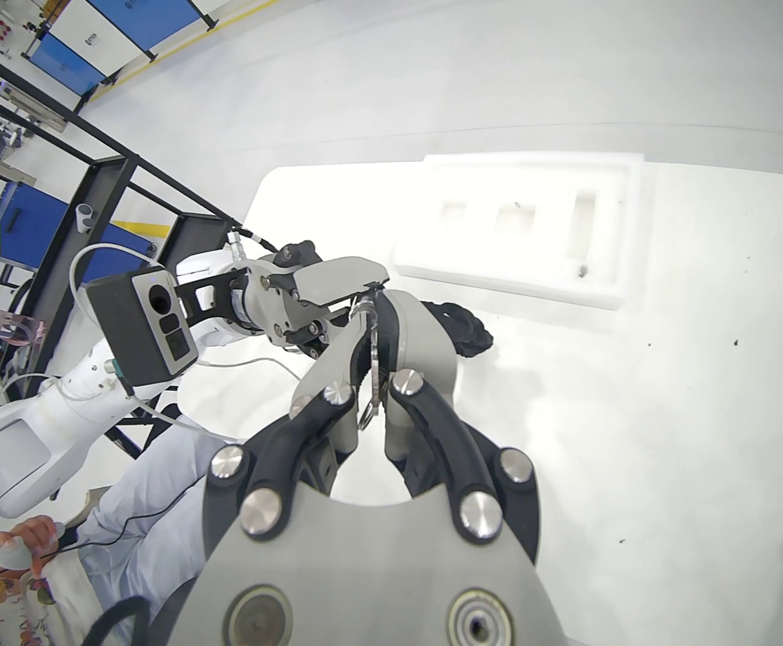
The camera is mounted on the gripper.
Quick question, how long is the white foam tray, in millimetres? No need to be exact. Number only.
300
